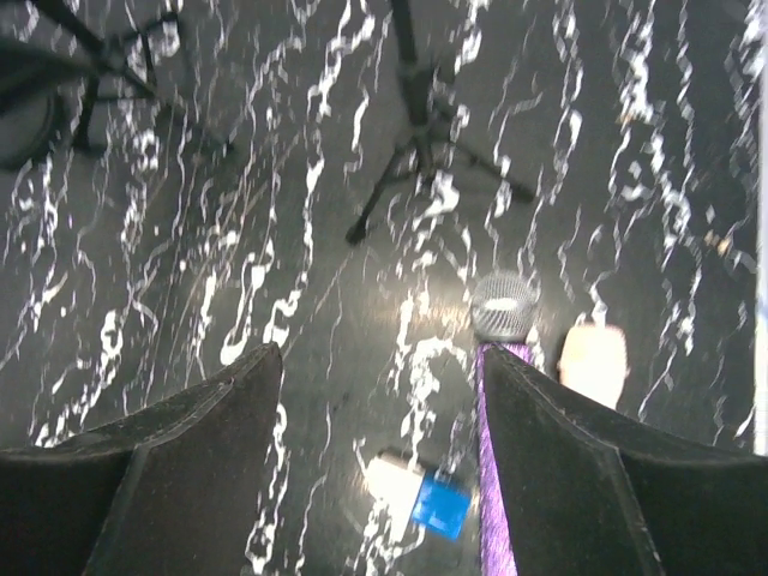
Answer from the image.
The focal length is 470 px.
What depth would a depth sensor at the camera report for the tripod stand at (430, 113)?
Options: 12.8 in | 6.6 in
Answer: 12.8 in
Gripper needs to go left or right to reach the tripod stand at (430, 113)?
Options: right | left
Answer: right
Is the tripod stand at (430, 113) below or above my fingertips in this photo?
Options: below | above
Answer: above
